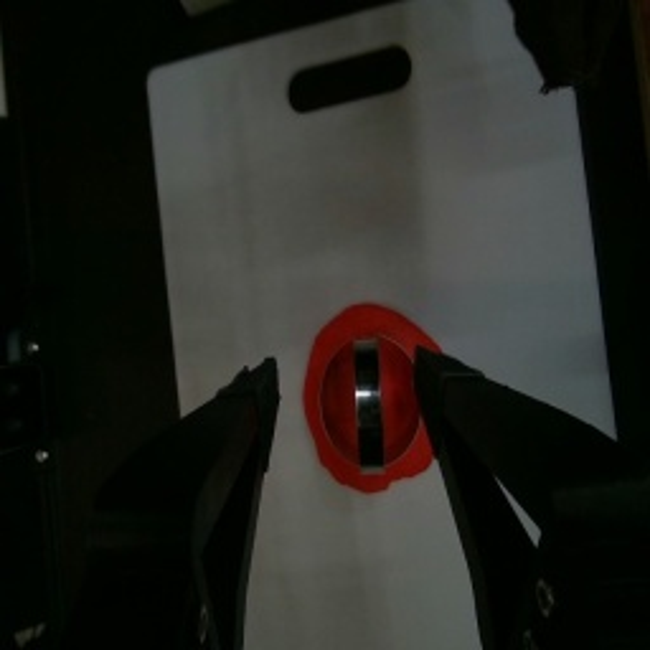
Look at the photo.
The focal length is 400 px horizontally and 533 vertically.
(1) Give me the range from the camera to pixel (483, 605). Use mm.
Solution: 101 mm
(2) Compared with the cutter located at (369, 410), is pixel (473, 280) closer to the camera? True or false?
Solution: false
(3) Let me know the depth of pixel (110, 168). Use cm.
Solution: 27 cm
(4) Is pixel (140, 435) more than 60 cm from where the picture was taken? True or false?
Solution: false
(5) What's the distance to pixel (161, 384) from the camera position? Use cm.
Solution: 26 cm
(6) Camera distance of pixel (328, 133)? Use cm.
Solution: 25 cm
